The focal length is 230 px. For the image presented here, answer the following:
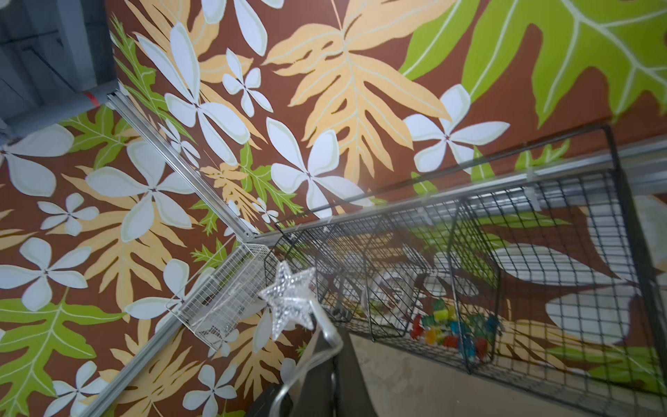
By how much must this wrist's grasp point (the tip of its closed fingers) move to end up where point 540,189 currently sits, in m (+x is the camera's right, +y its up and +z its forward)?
(0.192, 0.067, 0.121)

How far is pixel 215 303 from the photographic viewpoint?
2.255 ft

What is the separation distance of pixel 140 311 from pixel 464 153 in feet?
2.663

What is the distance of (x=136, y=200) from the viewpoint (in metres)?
0.654

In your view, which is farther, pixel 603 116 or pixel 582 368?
pixel 582 368

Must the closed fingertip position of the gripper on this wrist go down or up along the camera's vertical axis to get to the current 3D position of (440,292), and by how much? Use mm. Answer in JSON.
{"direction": "down", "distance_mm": 109}

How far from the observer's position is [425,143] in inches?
11.11

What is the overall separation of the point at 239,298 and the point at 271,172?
0.344 m

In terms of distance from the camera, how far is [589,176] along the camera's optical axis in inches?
7.55

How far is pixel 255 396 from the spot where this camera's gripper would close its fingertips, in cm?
89.4

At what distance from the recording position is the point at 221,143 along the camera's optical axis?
1.735 ft

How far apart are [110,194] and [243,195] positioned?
1.127 ft

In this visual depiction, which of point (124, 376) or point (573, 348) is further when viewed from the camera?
point (124, 376)

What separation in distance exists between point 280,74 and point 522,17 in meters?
0.263

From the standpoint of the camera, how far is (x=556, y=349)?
396 mm

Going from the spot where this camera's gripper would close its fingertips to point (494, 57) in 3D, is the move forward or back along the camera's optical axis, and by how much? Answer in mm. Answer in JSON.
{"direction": "forward", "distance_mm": 106}

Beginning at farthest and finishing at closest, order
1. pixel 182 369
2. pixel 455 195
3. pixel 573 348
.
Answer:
pixel 182 369
pixel 573 348
pixel 455 195

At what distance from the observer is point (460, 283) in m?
0.420

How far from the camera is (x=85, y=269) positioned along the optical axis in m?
0.568

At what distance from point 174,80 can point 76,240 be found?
0.450 m

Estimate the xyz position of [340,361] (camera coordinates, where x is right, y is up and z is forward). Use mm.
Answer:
(3, -45, 74)

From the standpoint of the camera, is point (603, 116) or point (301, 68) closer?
point (603, 116)

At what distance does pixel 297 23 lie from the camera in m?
0.266

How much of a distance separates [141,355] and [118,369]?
0.055 m

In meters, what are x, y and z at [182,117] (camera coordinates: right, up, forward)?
(-0.350, 0.197, 0.546)

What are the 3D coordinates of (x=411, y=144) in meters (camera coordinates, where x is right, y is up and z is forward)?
(0.099, 0.074, 0.292)

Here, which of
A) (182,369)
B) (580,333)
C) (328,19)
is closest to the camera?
(328,19)
